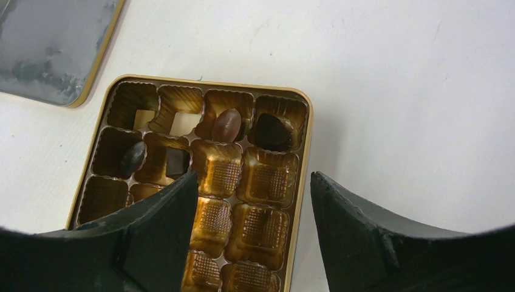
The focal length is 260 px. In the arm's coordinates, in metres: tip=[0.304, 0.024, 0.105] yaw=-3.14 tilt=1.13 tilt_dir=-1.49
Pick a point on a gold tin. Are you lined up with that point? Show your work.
Gold tin: at (251, 176)
Where the gripper would land if lowered straight down: (270, 188)
Gap right in the picture: about -0.017 m
Gap up in the picture: about 0.011 m
Picture right, in the arm's axes = (cos(yaw), sin(yaw)) = (cos(-3.14), sin(-3.14)) = (-1.000, -0.002)
Picture up, in the arm's axes = (-sin(yaw), cos(yaw)) = (0.002, -1.000)
Move = gap right * picture right + gap up * picture up = -0.017 * (-1.000, -0.002) + 0.011 * (0.002, -1.000) = (0.017, -0.011) m
New position = tip + move = (0.304, 0.024) + (0.017, -0.011) = (0.321, 0.013) m
Distance to move = sqrt(0.017^2 + (-0.011)^2) = 0.02025 m
Lined up (within 0.02 m)? 0.02025 >= 0.02, so no
